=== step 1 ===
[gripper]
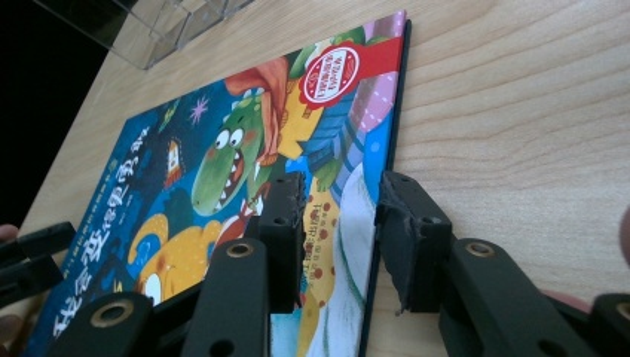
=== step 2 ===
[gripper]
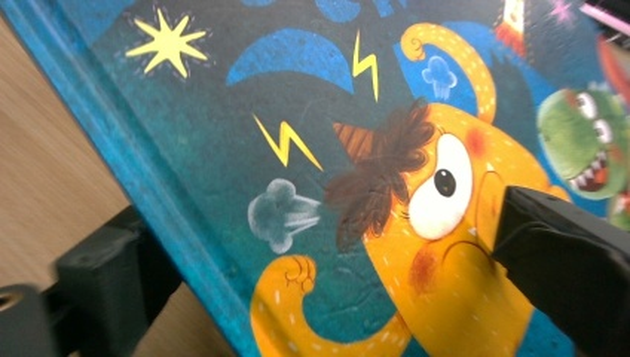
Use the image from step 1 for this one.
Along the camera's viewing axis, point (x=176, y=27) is 348 mm out.
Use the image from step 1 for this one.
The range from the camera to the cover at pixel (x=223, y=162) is 179 mm.
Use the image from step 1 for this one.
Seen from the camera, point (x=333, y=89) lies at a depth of 147 mm.
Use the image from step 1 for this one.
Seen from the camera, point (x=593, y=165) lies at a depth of 84 mm.
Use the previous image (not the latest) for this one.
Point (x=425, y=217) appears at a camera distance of 70 mm.
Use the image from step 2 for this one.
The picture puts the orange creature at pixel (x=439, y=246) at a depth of 81 mm.
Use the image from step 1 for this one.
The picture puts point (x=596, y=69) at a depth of 92 mm.
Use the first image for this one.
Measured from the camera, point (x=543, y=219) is 86 mm away.
